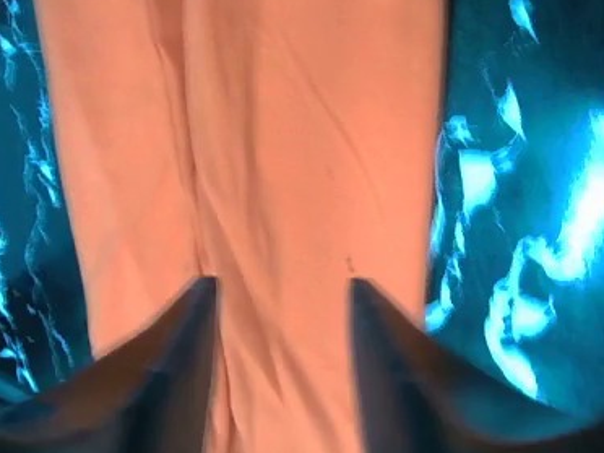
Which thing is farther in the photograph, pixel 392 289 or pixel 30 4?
pixel 30 4

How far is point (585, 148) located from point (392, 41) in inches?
3.03

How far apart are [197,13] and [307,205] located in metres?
0.092

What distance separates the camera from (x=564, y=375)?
0.866 feet

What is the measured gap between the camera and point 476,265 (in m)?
0.259

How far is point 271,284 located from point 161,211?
6.7 centimetres

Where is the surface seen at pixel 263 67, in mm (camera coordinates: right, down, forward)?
(-15, -64, 252)

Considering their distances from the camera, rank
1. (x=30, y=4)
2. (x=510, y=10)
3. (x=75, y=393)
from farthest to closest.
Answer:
(x=30, y=4)
(x=510, y=10)
(x=75, y=393)

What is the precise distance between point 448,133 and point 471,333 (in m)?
0.090

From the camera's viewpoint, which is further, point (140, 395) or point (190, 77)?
point (190, 77)

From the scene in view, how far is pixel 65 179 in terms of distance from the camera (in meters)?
0.344

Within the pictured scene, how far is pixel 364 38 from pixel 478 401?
0.583ft

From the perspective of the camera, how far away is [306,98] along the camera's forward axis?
0.252 metres

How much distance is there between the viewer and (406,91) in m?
0.235

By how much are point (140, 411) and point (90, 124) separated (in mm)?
260

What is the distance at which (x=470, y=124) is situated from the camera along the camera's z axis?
0.234 m

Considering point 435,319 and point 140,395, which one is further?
point 435,319

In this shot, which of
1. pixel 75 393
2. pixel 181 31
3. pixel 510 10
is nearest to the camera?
pixel 75 393

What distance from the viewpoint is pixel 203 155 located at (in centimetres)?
28.4

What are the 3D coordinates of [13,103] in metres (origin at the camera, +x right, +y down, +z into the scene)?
(-0.160, -0.068, 0.345)

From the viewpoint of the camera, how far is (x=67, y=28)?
0.296 meters

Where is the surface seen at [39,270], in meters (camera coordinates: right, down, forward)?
(-0.168, 0.028, 0.403)

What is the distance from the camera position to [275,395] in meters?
0.339
